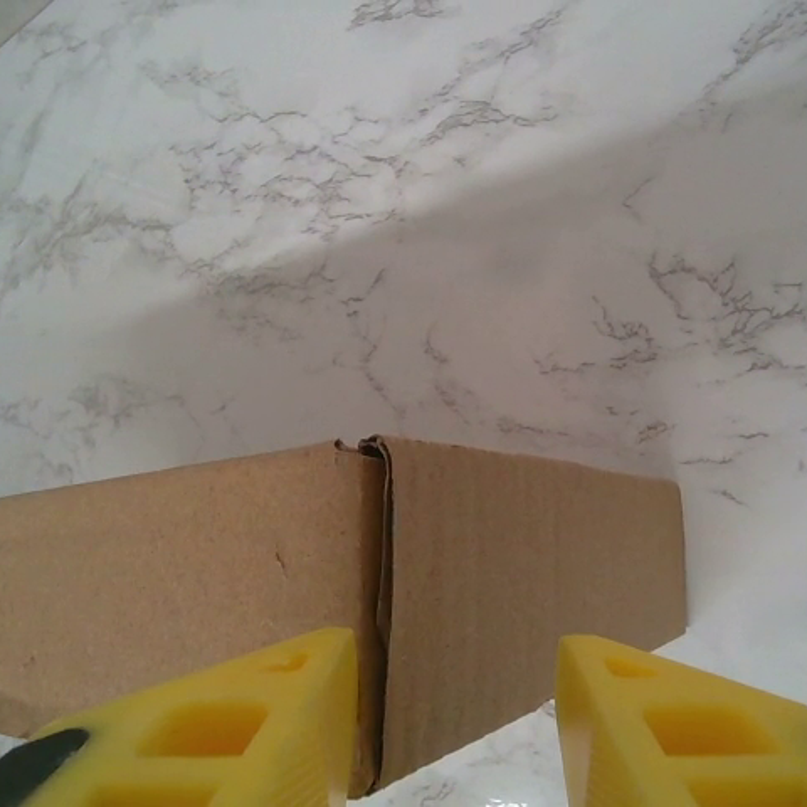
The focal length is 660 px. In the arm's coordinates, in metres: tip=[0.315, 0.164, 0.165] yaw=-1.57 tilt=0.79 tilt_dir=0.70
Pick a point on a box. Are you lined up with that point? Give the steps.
Box: pixel (69, 597)
Spot straight below the gripper: (712, 573)
Offset right in the picture: about -0.093 m
Offset up in the picture: about 0.002 m
Picture right, in the arm's axes = (cos(yaw), sin(yaw)) = (cos(-1.57), sin(-1.57)) = (0.001, -1.000)
Picture up, in the arm's axes = (-sin(yaw), cos(yaw)) = (1.000, 0.001)
Move = offset right * picture right + offset up * picture up = -0.093 * (0.001, -1.000) + 0.002 * (1.000, 0.001) = (0.002, 0.093) m
New position = tip + move = (0.315, 0.164) + (0.002, 0.093) = (0.317, 0.257) m
Length of the move = sqrt(0.002^2 + 0.093^2) = 0.093 m
Lined up (within 0.02 m)? 0.093 >= 0.02, so no
